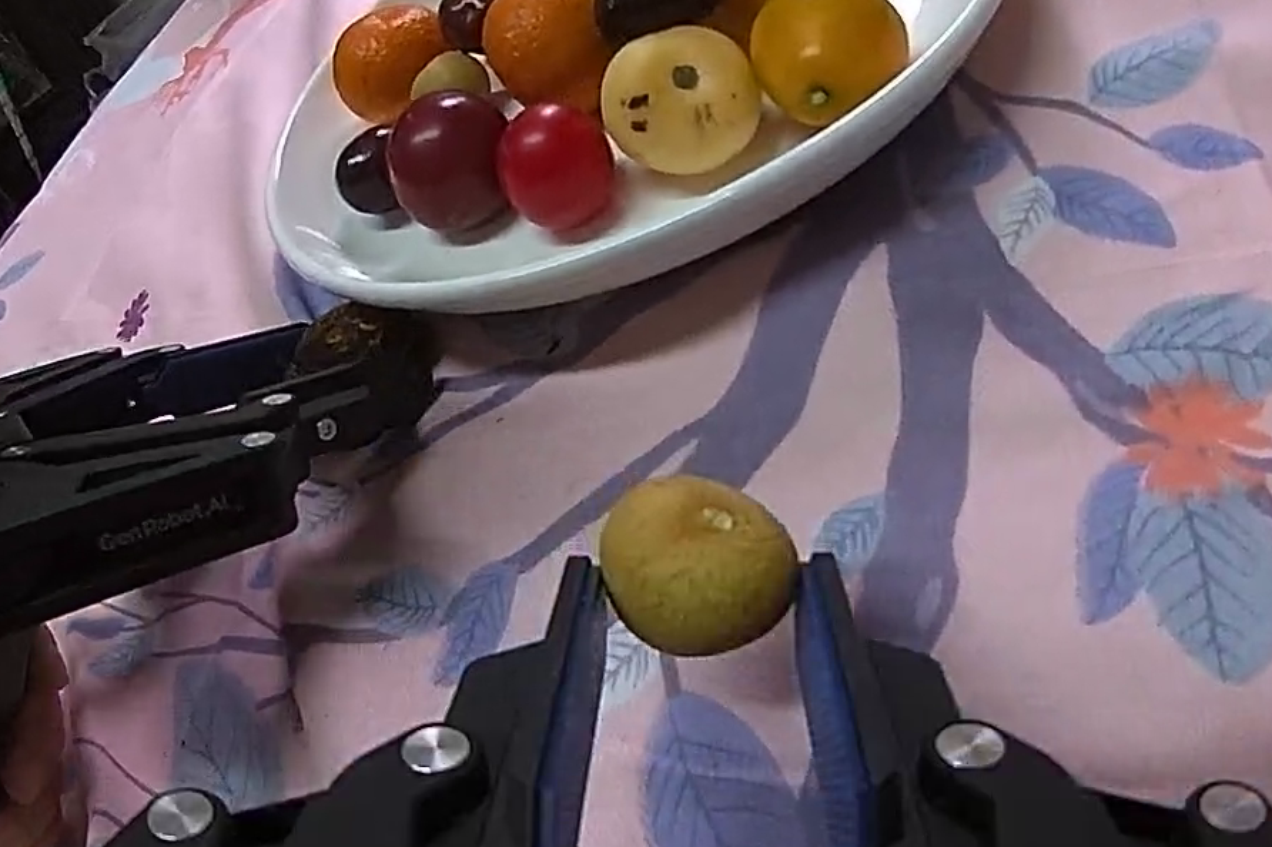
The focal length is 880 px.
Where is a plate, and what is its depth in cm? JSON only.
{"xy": [531, 275], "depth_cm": 18.0}
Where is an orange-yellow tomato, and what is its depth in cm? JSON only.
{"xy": [824, 44], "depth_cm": 18.6}
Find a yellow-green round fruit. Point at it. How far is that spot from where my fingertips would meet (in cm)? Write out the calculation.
Where the fingertips would meet: pixel (713, 604), depth ≈ 12.9 cm
Yellow-green round fruit: pixel (698, 565), depth ≈ 11.0 cm
Ahead = object depth - fingertip depth = 11.0 - 12.9 = -1.9 cm
Right of the fingertips ≈ -0.2 cm
Down from the fingertips ≈ -1.1 cm
Distance = √(ahead² + right² + down²) = √((-1.9)² + (-0.2)² + (-1.1)²) = 2.2 cm
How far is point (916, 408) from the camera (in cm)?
16.8
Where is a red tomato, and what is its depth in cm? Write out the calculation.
Pixel: (555, 160)
Edges: (556, 101), (556, 231)
Span in pixels = 231 - 101 = 130 px
Physical span ≈ 3.3 cm
Depth = focal length × physical span / span in pixels = 880 × 3.3 / 130 = 22.3 cm
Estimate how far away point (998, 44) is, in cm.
22.0
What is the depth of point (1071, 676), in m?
0.126
